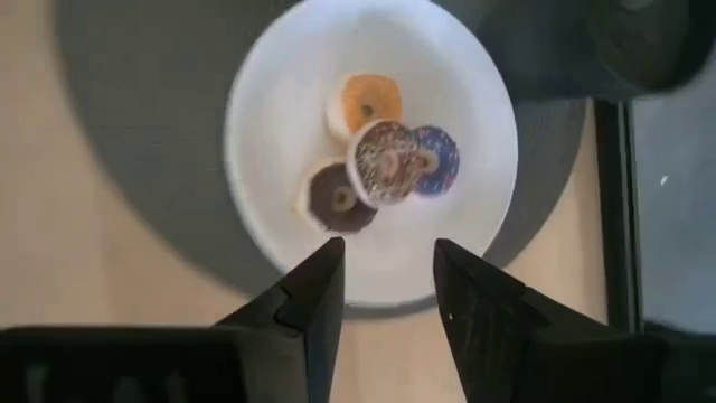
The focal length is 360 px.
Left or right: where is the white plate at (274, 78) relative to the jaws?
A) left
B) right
A
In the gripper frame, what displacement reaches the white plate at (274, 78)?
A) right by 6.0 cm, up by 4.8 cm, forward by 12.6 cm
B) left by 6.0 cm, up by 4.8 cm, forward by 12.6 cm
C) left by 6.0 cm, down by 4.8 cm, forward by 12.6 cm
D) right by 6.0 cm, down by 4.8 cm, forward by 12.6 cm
B
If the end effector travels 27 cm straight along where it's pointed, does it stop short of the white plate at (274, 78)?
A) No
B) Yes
A
